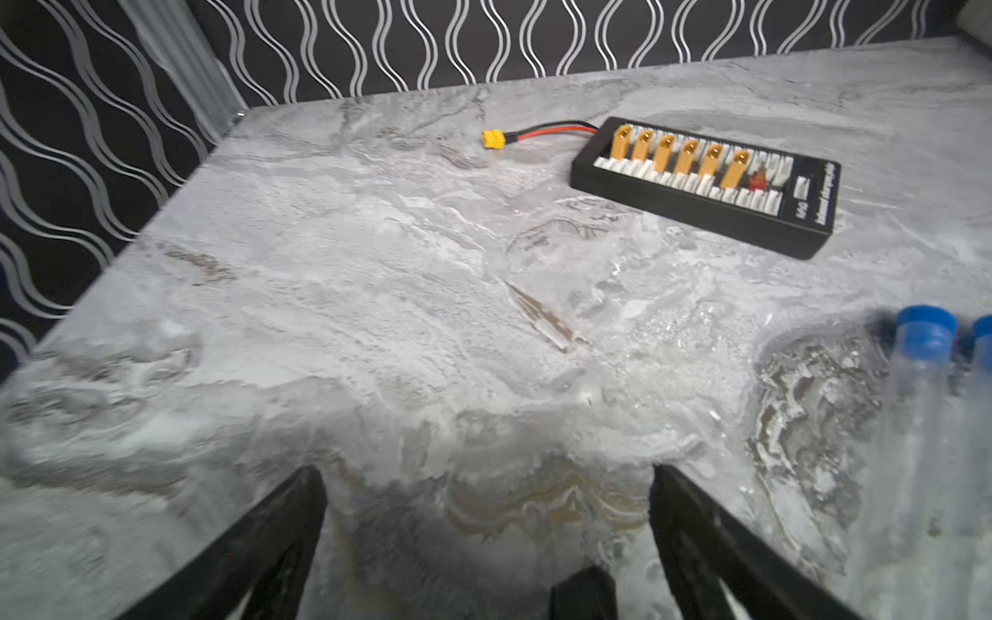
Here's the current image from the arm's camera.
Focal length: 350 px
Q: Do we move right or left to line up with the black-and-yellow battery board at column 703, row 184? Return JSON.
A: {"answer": "right"}
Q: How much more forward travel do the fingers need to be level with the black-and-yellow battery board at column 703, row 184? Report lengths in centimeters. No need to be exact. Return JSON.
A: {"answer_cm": 15}
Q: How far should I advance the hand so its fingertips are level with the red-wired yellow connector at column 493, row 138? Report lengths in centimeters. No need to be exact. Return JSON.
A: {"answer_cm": 24}
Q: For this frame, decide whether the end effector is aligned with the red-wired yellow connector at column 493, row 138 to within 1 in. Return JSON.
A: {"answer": false}
